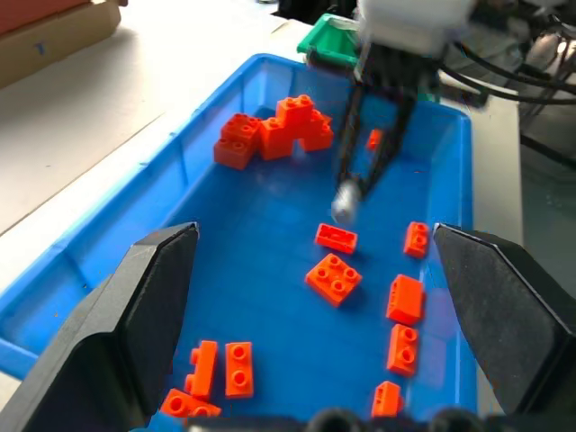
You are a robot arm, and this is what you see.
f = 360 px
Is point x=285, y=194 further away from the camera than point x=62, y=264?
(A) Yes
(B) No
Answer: (A)
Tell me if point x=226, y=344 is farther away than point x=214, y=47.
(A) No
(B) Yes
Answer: (A)
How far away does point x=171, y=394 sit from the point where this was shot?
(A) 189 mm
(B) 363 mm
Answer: (A)
